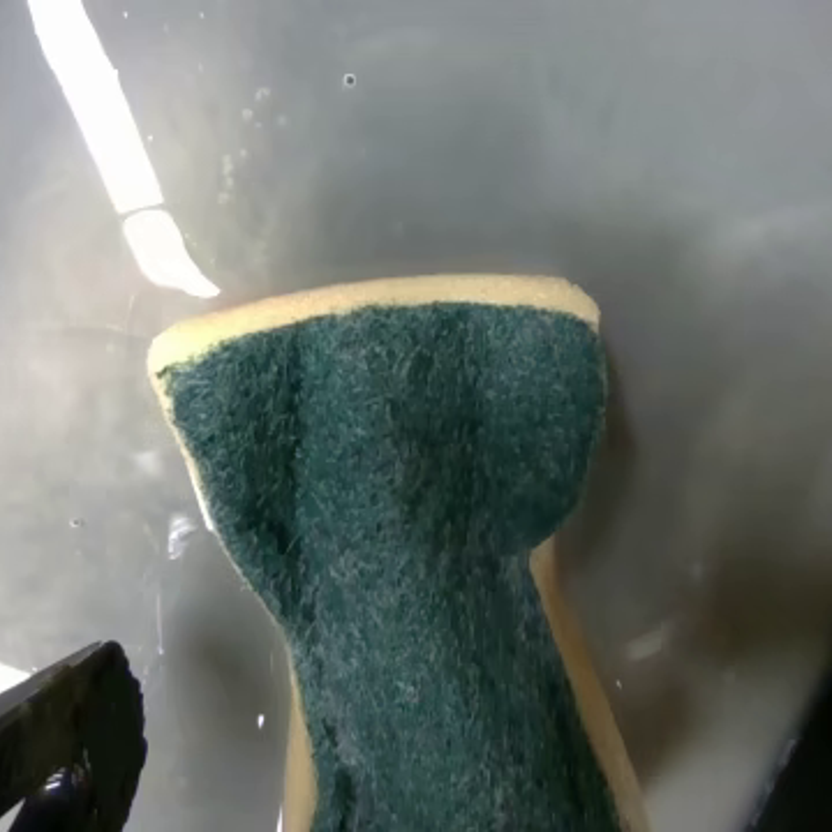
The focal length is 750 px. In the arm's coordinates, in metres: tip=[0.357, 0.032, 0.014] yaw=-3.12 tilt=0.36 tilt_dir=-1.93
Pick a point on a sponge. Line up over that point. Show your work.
Sponge: pixel (387, 403)
Going straight down, the gripper lands at: (507, 682)
Gap right in the picture ≈ -0.015 m
Gap up in the picture ≈ 0.036 m
Picture right, in the arm's axes = (cos(yaw), sin(yaw)) = (cos(-3.12), sin(-3.12)) = (-1.000, -0.022)
Picture up, in the arm's axes = (-sin(yaw), cos(yaw)) = (0.022, -1.000)
Move = gap right × picture right + gap up × picture up = -0.015 × (-1.000, -0.022) + 0.036 × (0.022, -1.000) = (0.016, -0.036) m
New position = tip + move = (0.357, 0.032) + (0.016, -0.036) = (0.373, -0.004) m
Distance to move = √(0.016² + (-0.036)²) = 0.039 m
Lined up to begin with (within 0.02 m)? 0.039 ≥ 0.02, so no
